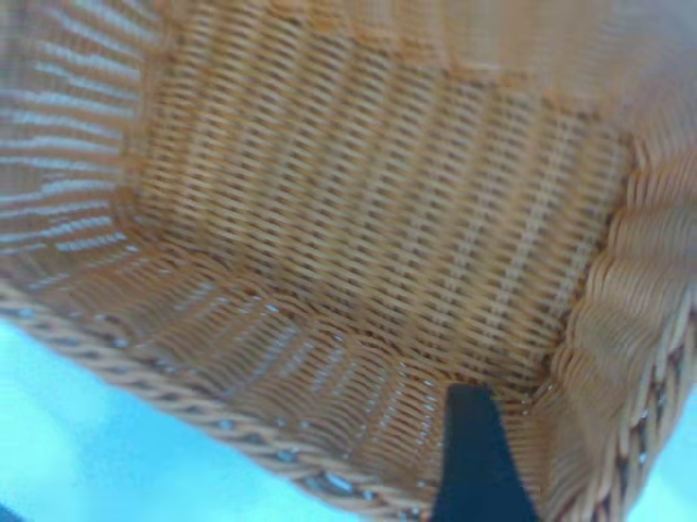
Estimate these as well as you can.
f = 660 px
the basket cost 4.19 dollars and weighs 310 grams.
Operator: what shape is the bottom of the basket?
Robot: it's roughly rectangular.
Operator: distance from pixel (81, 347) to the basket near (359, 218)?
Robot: 0.130 m
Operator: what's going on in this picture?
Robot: it's a slightly blurry close-up looking down into a tan woven basket on a pale blue surface, with a dark gripper finger poking in at the bottom.
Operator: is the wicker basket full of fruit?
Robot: no, the basket is empty.
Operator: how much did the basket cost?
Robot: it cost 4.19 dollars.
